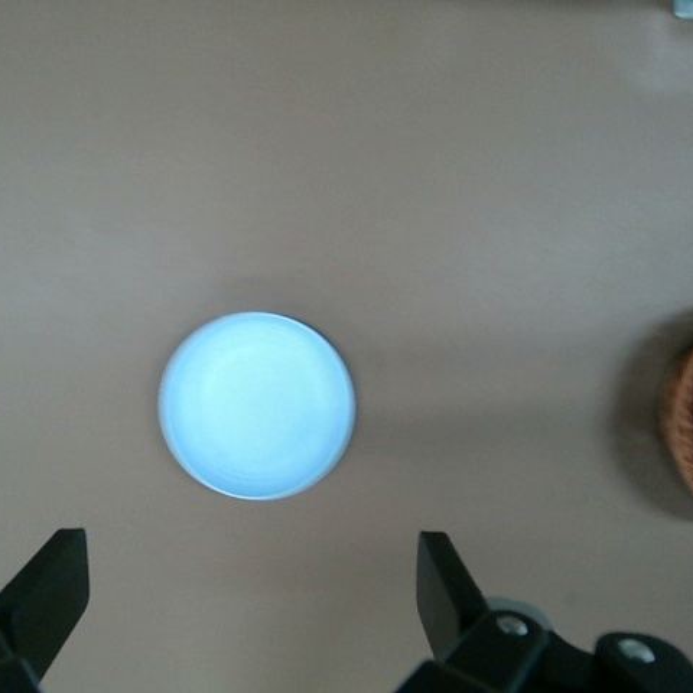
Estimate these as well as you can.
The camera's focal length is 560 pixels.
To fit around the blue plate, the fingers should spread 205 mm.
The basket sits 563 mm from the camera.
